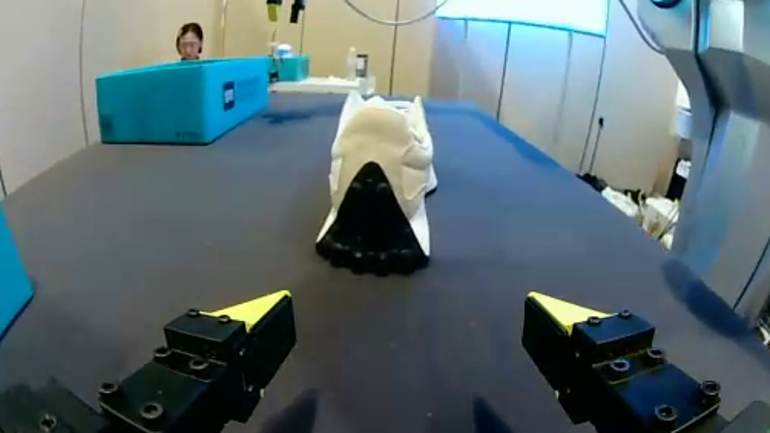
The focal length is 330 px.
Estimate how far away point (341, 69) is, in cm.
234.2
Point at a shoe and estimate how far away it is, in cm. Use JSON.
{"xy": [381, 175], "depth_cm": 21.8}
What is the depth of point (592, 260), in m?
0.275
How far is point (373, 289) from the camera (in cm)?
22.5
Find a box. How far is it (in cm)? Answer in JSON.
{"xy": [177, 102], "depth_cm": 44.7}
